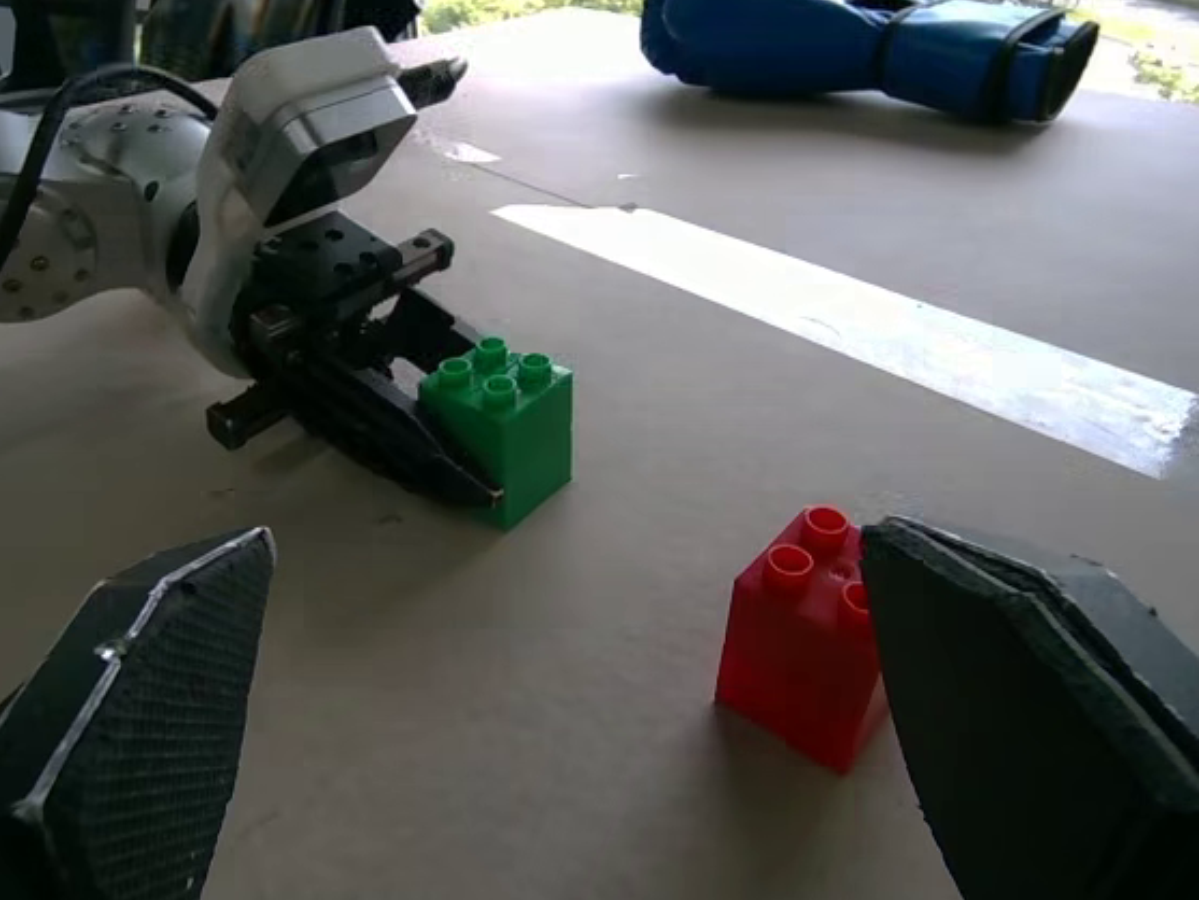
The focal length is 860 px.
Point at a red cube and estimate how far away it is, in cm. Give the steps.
Position in the image: (799, 662)
Edges: (793, 746), (834, 508)
Span in pixels = √((834 − 793)² + (746 − 508)²) = 242 px
Physical span ≈ 5.1 cm
Depth = focal length × physical span ÷ span in pixels = 860 × 5.1 ÷ 242 = 18.1 cm
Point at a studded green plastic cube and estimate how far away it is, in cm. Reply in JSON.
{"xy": [498, 401], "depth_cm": 22.1}
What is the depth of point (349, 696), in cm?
19.6
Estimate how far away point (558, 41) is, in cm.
77.4
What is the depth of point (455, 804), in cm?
17.3
